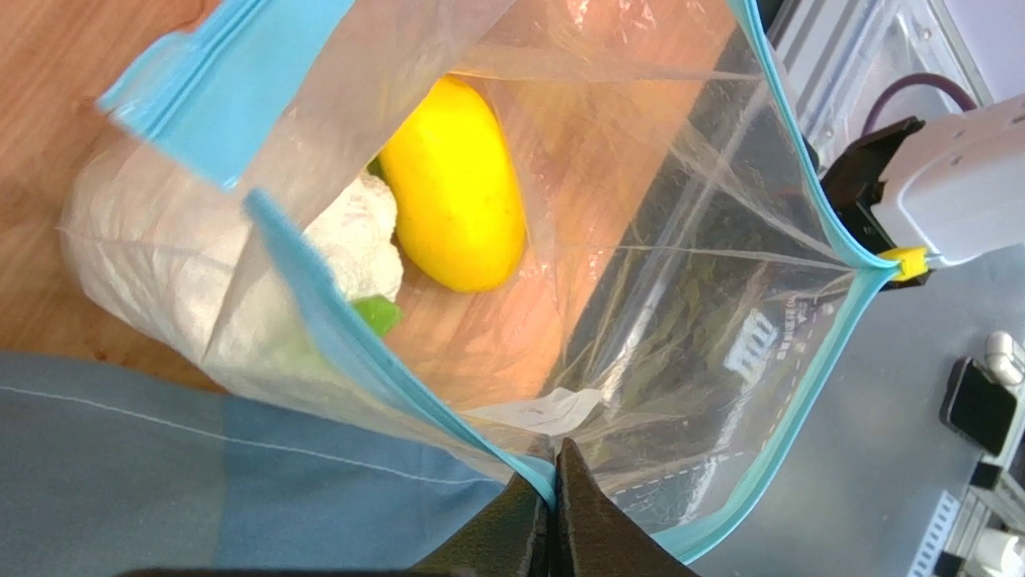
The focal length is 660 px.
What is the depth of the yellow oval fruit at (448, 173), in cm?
29.8
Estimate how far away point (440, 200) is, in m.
0.292
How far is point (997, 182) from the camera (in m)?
0.280
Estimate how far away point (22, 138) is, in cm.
26.0
